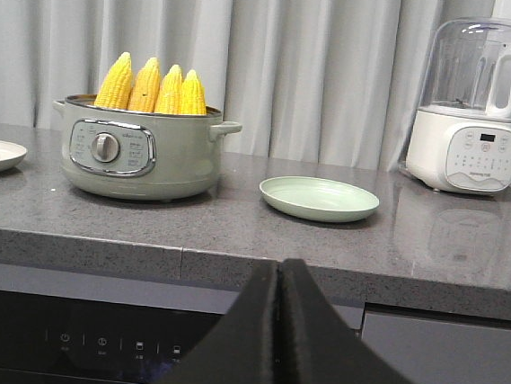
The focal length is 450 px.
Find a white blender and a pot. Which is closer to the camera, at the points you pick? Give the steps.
White blender: pixel (464, 141), depth ≈ 91.3 cm
Pot: pixel (121, 154), depth ≈ 60.5 cm
Depths: 60.5 < 91.3
Closer: pot
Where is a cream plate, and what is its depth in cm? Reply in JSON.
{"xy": [314, 199], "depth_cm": 77.1}
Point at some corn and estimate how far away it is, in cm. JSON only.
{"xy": [113, 95], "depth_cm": 73.0}
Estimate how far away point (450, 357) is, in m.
0.563
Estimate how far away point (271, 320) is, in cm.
8.8
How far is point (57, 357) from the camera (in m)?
0.578
